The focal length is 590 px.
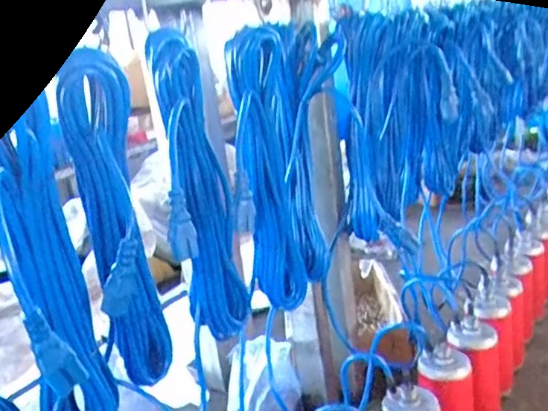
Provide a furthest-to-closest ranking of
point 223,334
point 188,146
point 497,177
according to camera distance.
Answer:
point 497,177, point 223,334, point 188,146

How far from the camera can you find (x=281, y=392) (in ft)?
3.32

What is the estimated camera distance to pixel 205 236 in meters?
0.65

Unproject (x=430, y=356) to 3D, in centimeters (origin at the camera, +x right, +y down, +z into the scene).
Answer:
(23.4, 22.5, 87.2)

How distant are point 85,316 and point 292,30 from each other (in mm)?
421

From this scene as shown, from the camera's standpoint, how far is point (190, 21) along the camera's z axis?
3.128 ft

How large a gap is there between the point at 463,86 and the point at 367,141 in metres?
0.20

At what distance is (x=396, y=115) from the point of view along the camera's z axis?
3.171 ft

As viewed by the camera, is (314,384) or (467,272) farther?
(467,272)

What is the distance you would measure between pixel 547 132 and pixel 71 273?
2.07 meters

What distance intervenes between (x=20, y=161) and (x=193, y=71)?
0.671ft

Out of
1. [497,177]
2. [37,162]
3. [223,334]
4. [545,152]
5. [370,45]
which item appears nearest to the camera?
[37,162]

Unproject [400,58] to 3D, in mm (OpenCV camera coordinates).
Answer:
(192, -223, 887)

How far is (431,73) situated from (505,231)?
1.602 ft

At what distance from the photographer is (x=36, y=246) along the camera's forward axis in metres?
0.46

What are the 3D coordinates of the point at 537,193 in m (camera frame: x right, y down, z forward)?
(0.669, -0.031, 1.488)

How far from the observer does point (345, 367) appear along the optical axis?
2.722 ft

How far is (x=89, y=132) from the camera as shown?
1.678ft

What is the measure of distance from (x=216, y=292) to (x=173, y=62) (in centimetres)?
26.3

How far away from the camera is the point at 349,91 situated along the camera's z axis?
2.799 ft

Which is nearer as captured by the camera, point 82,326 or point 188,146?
point 82,326

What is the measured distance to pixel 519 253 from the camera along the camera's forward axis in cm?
119.8
